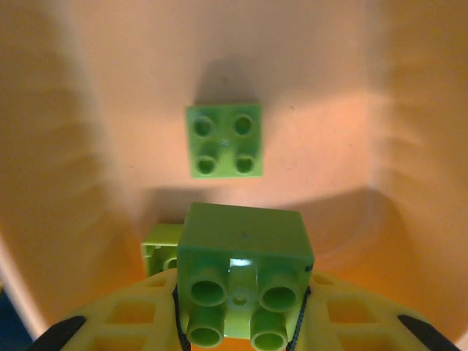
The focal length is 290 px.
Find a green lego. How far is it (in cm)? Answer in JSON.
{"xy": [224, 131], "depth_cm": 12.0}
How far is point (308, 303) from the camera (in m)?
0.068
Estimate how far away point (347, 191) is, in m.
0.148
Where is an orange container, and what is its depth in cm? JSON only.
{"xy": [358, 82], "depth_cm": 12.9}
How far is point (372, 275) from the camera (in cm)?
13.9
